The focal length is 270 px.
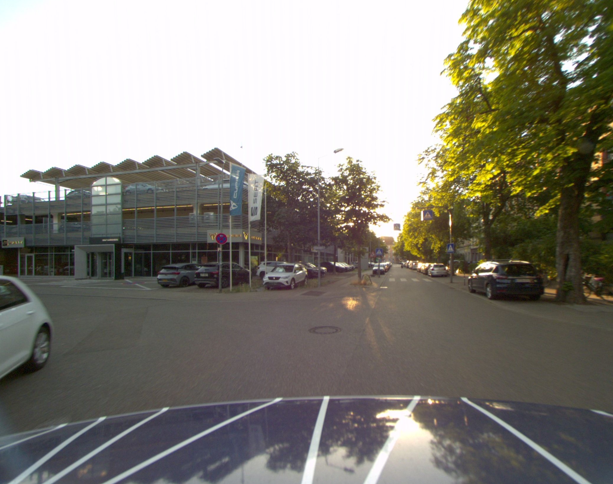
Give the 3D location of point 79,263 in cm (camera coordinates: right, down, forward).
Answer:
(-2014, 203, 2560)

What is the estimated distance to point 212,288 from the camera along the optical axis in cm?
1746

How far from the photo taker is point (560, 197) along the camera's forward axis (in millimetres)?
9641

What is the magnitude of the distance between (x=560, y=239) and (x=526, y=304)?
9.13 ft

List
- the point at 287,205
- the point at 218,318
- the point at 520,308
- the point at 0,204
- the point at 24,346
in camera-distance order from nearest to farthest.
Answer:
the point at 24,346 < the point at 218,318 < the point at 520,308 < the point at 287,205 < the point at 0,204

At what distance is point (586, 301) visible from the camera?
9654 mm

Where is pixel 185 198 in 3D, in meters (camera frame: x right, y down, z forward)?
(-10.41, -3.72, 24.71)

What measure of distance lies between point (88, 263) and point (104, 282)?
4713 millimetres

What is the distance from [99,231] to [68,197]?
5313 millimetres

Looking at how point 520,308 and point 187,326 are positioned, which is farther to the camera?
point 520,308

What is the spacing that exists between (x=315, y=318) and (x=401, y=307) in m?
3.50

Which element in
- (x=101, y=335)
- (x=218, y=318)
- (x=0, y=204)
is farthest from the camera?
(x=0, y=204)

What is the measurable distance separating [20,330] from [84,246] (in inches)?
1045

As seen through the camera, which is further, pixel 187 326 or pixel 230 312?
pixel 230 312

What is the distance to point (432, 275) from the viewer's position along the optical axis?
2767cm

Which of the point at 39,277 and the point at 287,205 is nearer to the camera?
the point at 287,205

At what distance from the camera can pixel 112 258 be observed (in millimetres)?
25458

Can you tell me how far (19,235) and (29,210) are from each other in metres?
2.95

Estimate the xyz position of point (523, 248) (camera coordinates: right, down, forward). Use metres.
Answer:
(15.03, 0.46, 17.29)

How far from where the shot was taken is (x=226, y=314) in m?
8.84

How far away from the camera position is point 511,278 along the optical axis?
994 cm

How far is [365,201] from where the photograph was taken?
16.9 meters

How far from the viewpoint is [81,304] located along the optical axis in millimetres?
12225
